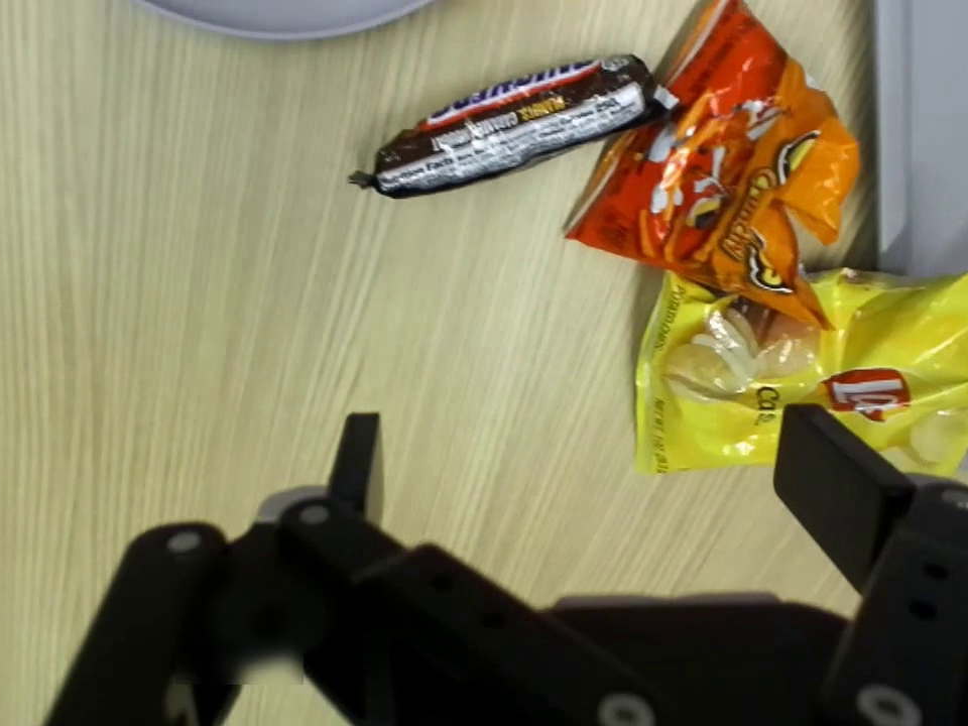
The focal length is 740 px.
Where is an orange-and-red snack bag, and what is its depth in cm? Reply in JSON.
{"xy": [706, 177], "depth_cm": 29.2}
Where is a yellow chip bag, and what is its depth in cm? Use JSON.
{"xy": [903, 364], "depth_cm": 32.5}
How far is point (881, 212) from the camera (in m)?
0.326
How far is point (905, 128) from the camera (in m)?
0.321
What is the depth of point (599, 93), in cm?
29.8
